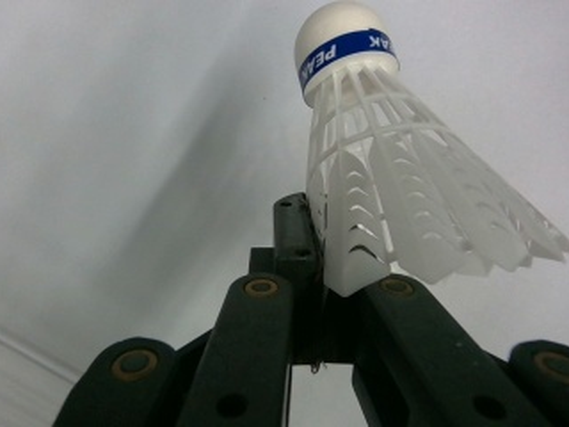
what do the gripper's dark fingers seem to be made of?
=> they look like dark plastic or coated metal.
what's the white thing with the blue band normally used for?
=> it's hit back and forth over a net with rackets in badminton.
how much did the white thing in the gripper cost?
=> can't tell from the photo
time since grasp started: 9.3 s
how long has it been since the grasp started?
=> 9.3 s
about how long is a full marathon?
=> about 42.2 km
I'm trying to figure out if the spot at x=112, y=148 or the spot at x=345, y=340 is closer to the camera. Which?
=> The spot at x=345, y=340
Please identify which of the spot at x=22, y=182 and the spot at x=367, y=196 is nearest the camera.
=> The spot at x=367, y=196
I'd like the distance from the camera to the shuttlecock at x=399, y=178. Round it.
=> About 8 cm
